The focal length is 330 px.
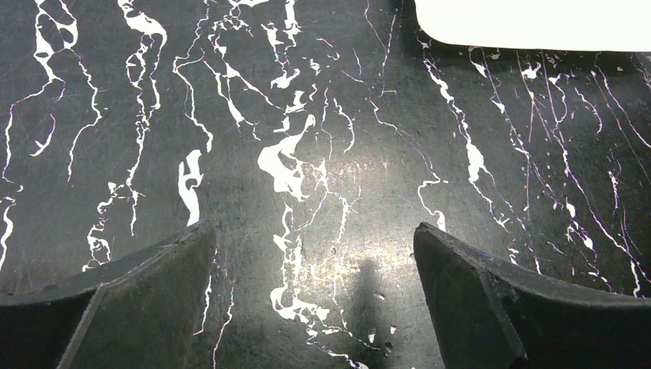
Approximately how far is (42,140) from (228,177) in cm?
10.7

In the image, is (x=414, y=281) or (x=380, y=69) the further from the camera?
(x=380, y=69)

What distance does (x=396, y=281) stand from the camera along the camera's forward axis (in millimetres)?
181

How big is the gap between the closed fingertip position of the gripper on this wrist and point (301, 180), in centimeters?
5.3

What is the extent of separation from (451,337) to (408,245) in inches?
3.23

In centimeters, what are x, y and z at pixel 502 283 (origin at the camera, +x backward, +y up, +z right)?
(-8.0, -2.3, 4.5)

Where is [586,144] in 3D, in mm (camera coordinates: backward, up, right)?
(-233, 31, 190)

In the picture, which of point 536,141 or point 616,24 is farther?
point 616,24

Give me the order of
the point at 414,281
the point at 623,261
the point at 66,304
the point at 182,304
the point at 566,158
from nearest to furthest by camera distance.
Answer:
the point at 66,304 < the point at 182,304 < the point at 414,281 < the point at 623,261 < the point at 566,158

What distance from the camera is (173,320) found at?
0.348 ft

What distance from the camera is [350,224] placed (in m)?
0.190

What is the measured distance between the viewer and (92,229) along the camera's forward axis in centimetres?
17.2

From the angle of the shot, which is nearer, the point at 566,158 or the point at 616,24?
the point at 566,158

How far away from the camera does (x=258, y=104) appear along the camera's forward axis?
212mm

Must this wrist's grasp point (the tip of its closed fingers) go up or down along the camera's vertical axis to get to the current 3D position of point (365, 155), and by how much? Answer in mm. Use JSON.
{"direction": "up", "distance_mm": 38}

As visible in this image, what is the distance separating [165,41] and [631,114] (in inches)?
13.52

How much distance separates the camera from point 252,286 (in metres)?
0.171

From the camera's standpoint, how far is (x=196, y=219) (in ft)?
0.592

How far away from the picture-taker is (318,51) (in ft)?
0.766

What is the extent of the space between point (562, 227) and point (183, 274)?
8.64 inches

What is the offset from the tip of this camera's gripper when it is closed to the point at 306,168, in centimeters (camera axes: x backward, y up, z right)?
(-5.0, 2.9, -0.5)

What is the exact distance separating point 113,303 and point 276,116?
154 millimetres

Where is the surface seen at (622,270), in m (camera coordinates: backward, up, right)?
(-0.200, -0.051, 0.185)

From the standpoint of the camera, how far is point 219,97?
0.690ft

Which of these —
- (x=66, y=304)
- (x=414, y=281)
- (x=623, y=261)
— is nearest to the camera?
(x=66, y=304)

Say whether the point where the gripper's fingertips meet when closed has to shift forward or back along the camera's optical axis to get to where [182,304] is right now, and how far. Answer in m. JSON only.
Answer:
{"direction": "back", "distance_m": 0.036}

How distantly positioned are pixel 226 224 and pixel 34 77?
0.152 m
